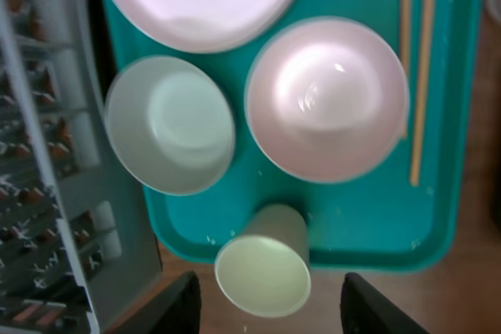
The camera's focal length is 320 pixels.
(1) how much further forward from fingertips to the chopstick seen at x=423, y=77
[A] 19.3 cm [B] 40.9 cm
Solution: [A]
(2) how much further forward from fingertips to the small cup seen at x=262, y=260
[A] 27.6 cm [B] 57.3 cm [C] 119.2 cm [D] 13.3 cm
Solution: [D]
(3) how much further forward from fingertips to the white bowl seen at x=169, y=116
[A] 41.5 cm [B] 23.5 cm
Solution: [B]
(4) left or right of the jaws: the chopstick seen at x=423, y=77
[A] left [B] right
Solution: [B]
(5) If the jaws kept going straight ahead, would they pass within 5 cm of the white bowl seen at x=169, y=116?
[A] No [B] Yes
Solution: [A]
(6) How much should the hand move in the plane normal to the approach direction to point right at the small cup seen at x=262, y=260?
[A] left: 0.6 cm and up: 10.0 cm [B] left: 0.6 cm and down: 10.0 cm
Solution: [B]
